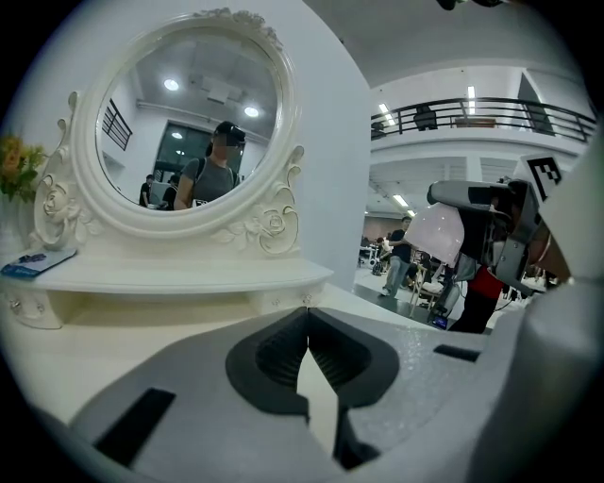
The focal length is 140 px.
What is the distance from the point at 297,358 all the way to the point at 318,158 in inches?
20.14

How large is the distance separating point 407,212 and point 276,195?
500.9cm

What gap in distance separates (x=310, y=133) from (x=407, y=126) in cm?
327.8

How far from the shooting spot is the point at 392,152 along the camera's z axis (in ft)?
6.960

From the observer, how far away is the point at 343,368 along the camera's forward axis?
65mm

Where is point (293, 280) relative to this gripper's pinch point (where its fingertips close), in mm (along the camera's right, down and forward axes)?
(-27, 24, 151)

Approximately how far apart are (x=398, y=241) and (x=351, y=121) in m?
2.340

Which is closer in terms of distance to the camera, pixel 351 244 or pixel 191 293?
pixel 191 293

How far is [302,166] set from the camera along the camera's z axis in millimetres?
405

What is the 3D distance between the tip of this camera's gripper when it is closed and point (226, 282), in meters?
0.156

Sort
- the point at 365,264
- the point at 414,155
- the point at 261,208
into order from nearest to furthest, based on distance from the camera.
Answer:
the point at 261,208 < the point at 414,155 < the point at 365,264

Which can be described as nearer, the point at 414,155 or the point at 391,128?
the point at 414,155

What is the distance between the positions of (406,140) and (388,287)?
8.590ft

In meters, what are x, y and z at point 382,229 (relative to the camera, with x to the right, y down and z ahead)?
(2.520, -0.314, 4.233)

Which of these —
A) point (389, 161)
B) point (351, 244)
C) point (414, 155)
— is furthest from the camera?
point (389, 161)

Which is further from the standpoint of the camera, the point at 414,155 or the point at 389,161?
the point at 389,161

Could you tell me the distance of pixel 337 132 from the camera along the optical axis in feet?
1.597

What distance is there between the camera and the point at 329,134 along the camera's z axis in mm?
461

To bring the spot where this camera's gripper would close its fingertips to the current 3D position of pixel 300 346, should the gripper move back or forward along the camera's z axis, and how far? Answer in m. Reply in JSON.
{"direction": "back", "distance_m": 0.021}

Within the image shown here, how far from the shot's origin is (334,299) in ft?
1.243

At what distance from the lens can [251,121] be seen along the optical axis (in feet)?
0.942

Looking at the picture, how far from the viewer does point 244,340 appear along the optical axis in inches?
2.39

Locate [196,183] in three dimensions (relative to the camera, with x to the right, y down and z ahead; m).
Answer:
(-0.218, -0.114, 0.238)

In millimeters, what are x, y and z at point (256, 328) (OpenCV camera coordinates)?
(-28, 52, 72)

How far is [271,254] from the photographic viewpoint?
35.7 cm

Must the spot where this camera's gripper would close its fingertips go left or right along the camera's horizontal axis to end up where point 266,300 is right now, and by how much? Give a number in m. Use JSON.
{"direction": "left", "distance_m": 0.078}

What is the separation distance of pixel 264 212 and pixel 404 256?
2702 mm
